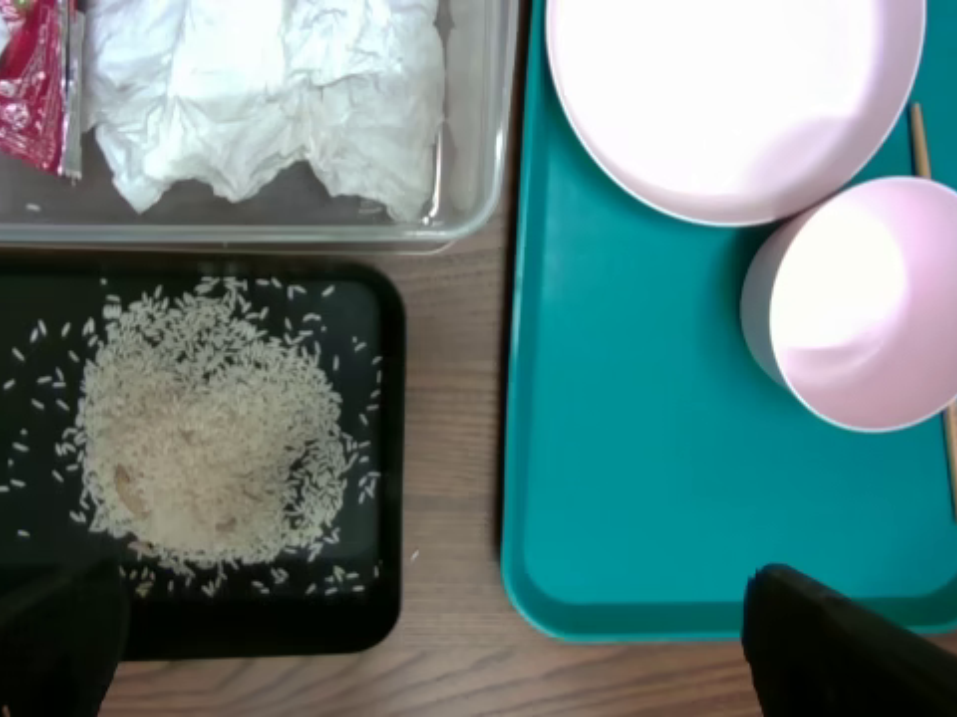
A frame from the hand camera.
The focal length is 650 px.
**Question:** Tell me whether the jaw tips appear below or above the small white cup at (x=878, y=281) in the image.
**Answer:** below

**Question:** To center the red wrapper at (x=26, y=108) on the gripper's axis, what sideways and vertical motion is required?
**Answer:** 6.3 inches left / 2.0 inches up

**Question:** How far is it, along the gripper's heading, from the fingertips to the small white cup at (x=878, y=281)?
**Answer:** 10.1 inches

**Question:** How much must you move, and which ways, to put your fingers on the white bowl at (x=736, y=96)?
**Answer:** 5.9 inches right / 1.9 inches up / 11.1 inches forward

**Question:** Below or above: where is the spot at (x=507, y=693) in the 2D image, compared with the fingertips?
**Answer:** below

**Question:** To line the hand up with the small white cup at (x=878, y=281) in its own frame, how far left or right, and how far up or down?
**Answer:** 9.2 inches right / 1.6 inches down

